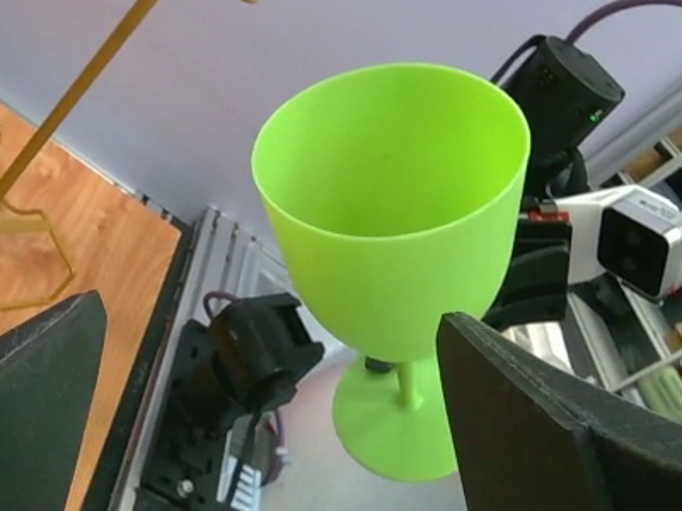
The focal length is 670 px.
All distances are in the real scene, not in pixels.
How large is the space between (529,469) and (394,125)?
0.524ft

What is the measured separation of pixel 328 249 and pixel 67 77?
0.677m

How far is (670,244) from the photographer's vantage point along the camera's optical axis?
0.341 metres

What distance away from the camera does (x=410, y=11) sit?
709mm

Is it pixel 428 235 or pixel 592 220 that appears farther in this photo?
pixel 592 220

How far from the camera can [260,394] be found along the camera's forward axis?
0.530m

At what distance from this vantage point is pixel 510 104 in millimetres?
207

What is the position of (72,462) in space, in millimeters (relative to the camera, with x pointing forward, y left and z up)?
(127, 53, -41)

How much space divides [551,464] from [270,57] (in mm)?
700

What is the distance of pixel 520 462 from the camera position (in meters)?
0.104

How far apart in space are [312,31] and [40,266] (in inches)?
14.90

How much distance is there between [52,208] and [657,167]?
5.060m

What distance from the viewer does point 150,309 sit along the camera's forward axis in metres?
0.660

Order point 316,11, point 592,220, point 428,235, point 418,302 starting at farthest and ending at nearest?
point 316,11 > point 592,220 > point 418,302 > point 428,235

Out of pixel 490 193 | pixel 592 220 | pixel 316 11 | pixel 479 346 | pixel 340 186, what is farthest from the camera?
pixel 316 11

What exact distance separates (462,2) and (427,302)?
0.580 metres

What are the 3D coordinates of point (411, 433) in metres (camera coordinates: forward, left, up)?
(0.313, -0.032, -0.082)

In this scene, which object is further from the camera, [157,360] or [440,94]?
[157,360]

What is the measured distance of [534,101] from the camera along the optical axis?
15.63 inches

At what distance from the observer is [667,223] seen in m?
0.349

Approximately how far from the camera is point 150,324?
2.132ft

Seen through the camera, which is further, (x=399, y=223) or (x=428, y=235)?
(x=399, y=223)

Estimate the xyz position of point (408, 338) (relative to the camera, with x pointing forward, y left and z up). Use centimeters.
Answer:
(22.4, -2.2, -2.7)
